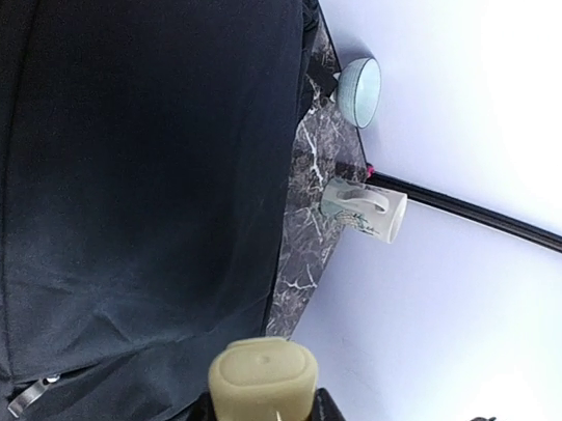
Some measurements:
Where along the depth axis is the spot at (x=46, y=121), counting from the camera in metres? Digits only. Answer: 0.118
Checking: how far is the spot at (x=478, y=112) from my camera right now in metres? Digits only. Answer: 0.512
What is the depth value of the spot at (x=518, y=346) in metres? Digits only. Answer: 0.635
Estimate the true distance between the spot at (x=518, y=346) and the spot at (x=210, y=355). Report lengths in metres. Digits only. Answer: 0.710
